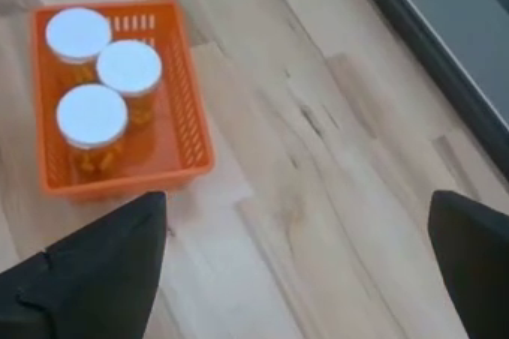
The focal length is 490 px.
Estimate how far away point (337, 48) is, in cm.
48.3
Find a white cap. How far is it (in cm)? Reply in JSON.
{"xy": [80, 27], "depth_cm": 35.0}
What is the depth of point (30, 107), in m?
0.386
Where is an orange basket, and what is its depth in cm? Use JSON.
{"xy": [166, 153], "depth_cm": 39.0}
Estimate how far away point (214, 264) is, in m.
0.358
